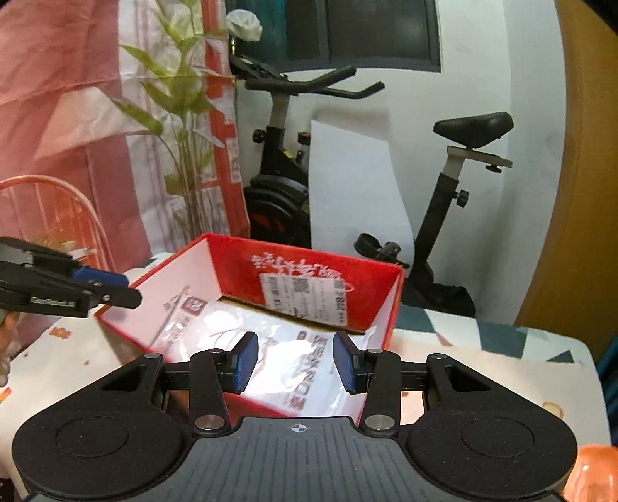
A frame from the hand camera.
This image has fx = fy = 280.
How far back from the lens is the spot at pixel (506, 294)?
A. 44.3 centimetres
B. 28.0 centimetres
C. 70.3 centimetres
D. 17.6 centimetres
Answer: C. 70.3 centimetres
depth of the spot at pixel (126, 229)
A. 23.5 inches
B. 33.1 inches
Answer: A. 23.5 inches
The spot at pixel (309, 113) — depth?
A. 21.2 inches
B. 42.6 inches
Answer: B. 42.6 inches
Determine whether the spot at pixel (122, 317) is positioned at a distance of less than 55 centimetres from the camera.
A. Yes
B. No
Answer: A. Yes
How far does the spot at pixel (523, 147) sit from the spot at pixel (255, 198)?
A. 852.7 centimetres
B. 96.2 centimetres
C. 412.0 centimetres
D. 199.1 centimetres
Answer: B. 96.2 centimetres
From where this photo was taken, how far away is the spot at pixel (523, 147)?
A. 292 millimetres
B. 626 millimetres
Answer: B. 626 millimetres
